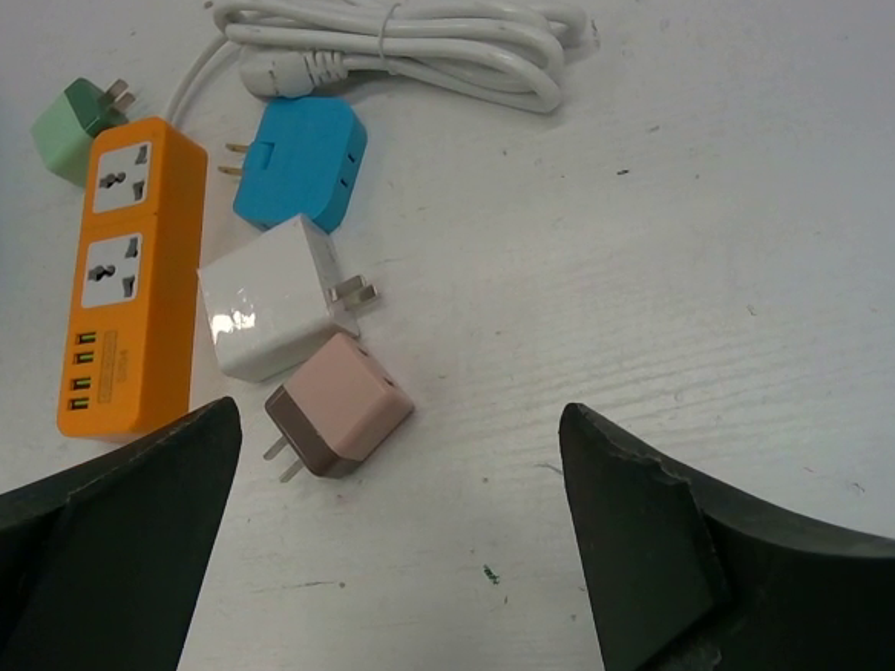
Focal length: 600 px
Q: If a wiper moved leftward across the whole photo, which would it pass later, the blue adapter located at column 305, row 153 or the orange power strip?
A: the orange power strip
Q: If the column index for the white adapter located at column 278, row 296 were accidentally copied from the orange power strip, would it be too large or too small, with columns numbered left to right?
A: too small
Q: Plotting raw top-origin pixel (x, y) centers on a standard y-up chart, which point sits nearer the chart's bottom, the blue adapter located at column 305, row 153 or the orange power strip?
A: the blue adapter
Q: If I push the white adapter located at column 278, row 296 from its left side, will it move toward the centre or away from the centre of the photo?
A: toward the centre
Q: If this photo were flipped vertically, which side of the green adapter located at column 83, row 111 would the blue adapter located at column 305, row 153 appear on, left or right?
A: right
